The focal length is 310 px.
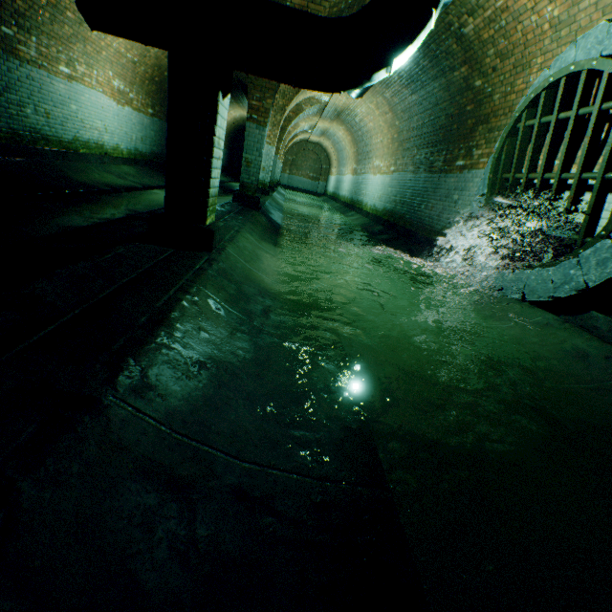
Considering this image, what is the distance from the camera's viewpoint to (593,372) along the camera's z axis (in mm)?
3006

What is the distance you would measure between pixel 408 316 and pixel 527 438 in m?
2.07

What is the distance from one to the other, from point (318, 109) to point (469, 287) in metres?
14.1

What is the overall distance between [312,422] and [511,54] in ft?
22.8

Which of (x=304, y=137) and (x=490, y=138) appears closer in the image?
(x=490, y=138)

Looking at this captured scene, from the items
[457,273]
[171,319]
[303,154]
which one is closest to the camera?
[171,319]

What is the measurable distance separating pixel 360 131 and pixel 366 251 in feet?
34.2

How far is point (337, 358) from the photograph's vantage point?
244 cm

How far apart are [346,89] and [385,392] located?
3087 mm

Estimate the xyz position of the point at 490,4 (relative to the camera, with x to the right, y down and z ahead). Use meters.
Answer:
(2.98, -4.89, 4.96)

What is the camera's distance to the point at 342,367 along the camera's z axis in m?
2.33

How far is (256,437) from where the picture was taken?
1.46 meters

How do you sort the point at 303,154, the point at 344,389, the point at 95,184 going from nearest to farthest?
1. the point at 344,389
2. the point at 95,184
3. the point at 303,154

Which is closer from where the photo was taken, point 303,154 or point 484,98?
point 484,98

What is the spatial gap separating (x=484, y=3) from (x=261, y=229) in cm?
521

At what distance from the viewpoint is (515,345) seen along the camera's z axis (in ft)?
11.5

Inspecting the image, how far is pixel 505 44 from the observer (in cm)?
521

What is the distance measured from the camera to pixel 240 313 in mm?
2438

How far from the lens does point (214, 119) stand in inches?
109

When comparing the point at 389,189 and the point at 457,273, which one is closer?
the point at 457,273

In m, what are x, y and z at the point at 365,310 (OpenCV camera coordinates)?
(0.78, 0.06, 3.99)

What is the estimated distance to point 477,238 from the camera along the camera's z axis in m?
5.57

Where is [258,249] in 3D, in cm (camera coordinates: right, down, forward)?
(-69, -83, 446)
